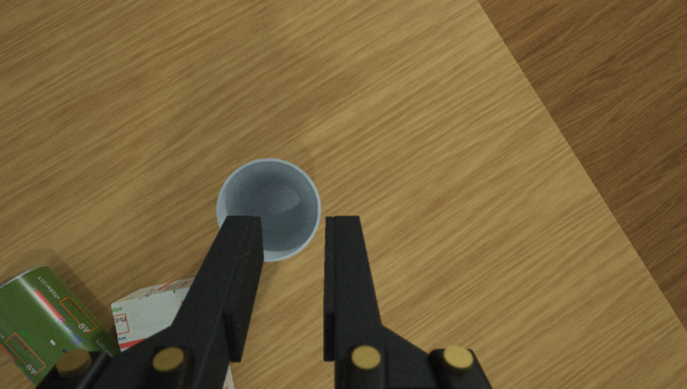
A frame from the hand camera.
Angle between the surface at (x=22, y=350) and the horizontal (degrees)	11°
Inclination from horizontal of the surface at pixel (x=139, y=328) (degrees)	0°
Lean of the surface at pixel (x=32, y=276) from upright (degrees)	28°
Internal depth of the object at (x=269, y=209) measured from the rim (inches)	3.9 inches
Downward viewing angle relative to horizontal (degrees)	85°
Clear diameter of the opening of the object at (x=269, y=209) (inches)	3.0 inches
